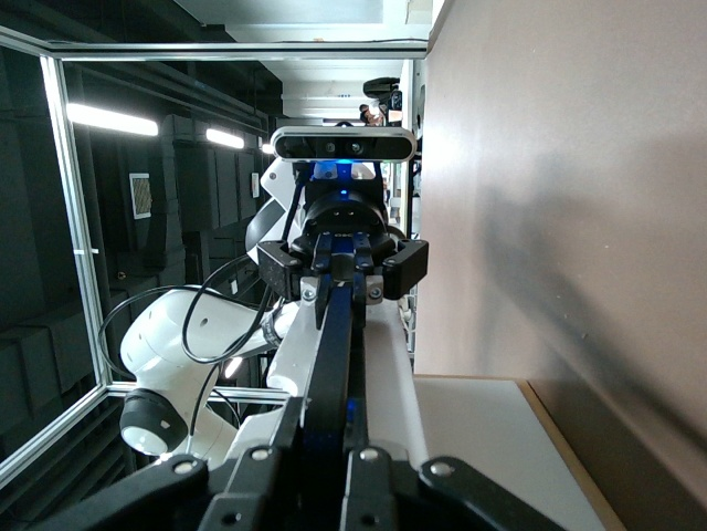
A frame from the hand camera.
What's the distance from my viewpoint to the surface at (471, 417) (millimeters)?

320 mm.

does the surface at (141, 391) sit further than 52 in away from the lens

No.

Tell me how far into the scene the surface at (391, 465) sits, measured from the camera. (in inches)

4.5 in.

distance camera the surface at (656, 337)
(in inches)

8.3 in.

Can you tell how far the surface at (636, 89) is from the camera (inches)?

9.0 in.

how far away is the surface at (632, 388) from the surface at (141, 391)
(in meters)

0.592 m.

